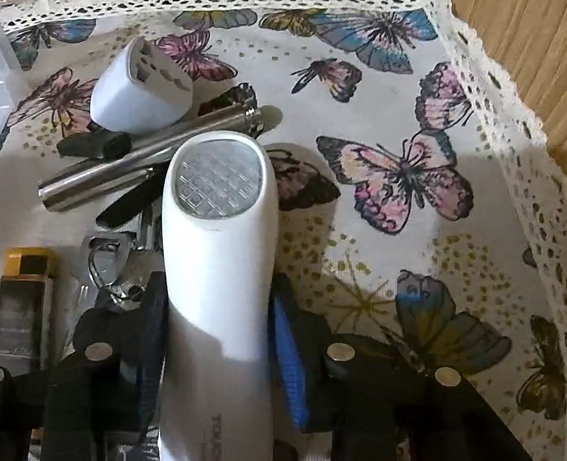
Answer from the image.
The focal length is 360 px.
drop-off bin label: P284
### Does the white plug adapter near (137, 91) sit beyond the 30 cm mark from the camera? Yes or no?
No

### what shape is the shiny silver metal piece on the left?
It's a long, thin cylinder.

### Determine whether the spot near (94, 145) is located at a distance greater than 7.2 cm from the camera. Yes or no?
Yes

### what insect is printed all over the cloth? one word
butterfly

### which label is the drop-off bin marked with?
The drop-off bin is labelled P284.

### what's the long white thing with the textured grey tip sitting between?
the black gripper fingers

